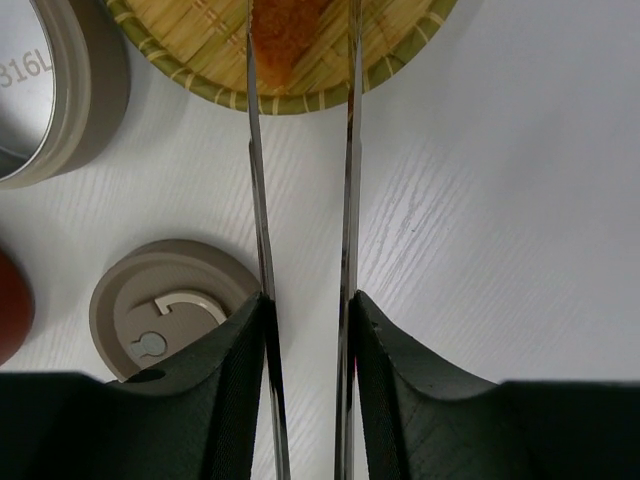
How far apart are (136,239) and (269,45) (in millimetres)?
140

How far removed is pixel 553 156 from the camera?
203 millimetres

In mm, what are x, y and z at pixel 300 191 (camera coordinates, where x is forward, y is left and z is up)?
(222, 11, 29)

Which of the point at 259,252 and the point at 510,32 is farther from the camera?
the point at 259,252

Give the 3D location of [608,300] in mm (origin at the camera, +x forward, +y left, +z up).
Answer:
(229, -171, -34)

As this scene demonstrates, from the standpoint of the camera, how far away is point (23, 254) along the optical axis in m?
0.25

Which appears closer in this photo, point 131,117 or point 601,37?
point 601,37

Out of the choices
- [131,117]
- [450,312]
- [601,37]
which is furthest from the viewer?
[450,312]

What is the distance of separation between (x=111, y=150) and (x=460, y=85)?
193 mm

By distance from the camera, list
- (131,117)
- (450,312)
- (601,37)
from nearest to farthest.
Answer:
(601,37) → (131,117) → (450,312)

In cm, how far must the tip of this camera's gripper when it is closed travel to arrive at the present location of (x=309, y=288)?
9.4

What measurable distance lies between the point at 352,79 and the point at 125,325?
0.20 m

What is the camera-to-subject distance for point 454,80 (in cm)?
19.5

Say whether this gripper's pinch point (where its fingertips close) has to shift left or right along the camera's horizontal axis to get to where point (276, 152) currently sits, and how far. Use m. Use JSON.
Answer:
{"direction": "left", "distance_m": 0.020}

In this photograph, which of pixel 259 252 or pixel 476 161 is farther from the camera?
pixel 259 252

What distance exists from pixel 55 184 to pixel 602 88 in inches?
11.93

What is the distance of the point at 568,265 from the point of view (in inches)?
8.81

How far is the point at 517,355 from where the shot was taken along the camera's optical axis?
0.810 feet

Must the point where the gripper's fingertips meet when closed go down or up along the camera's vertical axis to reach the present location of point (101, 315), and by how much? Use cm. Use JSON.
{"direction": "down", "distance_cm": 2.5}

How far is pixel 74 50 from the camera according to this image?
0.541 ft

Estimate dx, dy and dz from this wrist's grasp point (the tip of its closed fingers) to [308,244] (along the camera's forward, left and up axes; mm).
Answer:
(84, 3, 19)

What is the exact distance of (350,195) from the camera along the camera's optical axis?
220mm

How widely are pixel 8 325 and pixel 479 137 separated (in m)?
0.30

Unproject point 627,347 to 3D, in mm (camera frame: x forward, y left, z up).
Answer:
(239, -190, -64)

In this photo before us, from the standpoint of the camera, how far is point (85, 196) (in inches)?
9.19

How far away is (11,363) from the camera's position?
28.4 centimetres

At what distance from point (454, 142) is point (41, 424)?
209 millimetres
